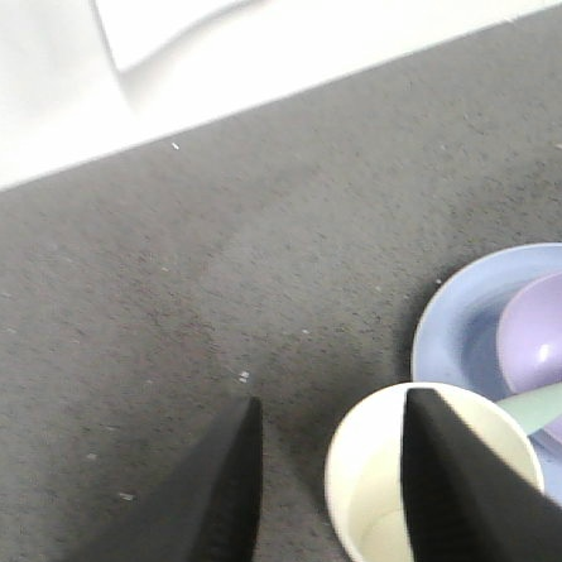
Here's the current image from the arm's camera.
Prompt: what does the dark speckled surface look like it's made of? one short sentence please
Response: it looks like it's made of stone or a stone-like material.

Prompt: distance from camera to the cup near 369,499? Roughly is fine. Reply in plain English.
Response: The cup near 369,499 sits about 300 mm away.

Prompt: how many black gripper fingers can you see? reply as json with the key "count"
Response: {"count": 2}

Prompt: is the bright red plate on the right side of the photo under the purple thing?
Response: the plate there is blue, not red

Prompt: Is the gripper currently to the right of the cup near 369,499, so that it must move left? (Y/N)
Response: N.

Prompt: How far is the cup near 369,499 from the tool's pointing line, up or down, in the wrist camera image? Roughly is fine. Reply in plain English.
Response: Around 138 mm down, I think.

